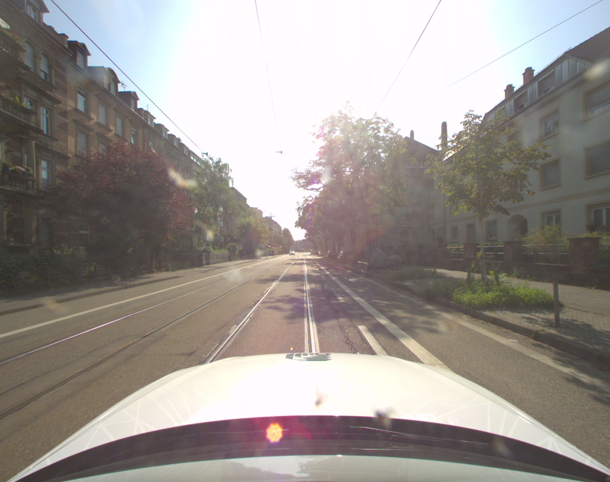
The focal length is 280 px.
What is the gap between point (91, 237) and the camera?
72.5 feet

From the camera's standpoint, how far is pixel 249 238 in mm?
58406

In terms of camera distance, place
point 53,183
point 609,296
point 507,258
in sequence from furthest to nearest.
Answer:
point 53,183 > point 507,258 > point 609,296

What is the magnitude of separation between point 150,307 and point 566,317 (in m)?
9.85

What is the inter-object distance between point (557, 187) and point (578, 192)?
4.42ft

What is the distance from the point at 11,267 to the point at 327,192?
24.5m

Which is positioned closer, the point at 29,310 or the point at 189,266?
the point at 29,310

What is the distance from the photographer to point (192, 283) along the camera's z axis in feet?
44.4

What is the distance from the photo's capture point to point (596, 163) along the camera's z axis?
1444cm

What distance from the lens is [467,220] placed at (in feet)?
83.4

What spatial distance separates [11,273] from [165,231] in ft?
34.2

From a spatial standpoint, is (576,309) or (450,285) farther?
(450,285)

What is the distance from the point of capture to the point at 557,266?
32.3ft

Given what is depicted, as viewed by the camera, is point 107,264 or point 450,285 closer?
point 450,285

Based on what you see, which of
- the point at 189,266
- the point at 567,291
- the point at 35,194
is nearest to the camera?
the point at 567,291

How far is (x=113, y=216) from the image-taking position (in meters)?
15.9

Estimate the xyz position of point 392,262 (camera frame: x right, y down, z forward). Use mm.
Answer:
(5190, 1256, 16337)

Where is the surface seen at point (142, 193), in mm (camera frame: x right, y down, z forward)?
(-10595, -3012, 18015)

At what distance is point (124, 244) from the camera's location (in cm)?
1624

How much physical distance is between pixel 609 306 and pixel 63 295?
1628cm

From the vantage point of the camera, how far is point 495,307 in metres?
6.48

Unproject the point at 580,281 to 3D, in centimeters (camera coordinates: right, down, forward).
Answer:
(900, 132, 899)

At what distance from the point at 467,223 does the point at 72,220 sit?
3243 centimetres
